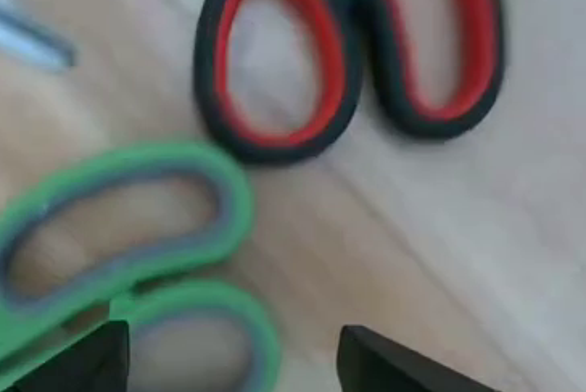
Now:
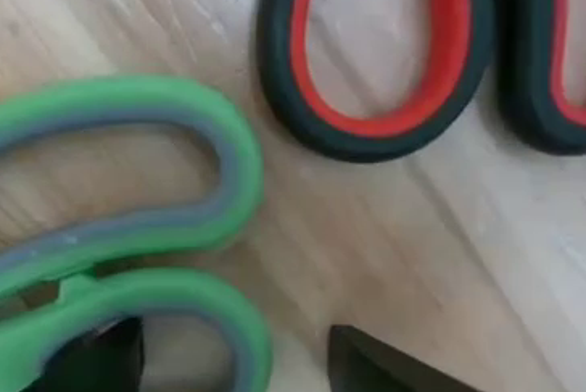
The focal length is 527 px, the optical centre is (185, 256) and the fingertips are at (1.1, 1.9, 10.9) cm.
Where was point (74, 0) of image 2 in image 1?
[62, 79]
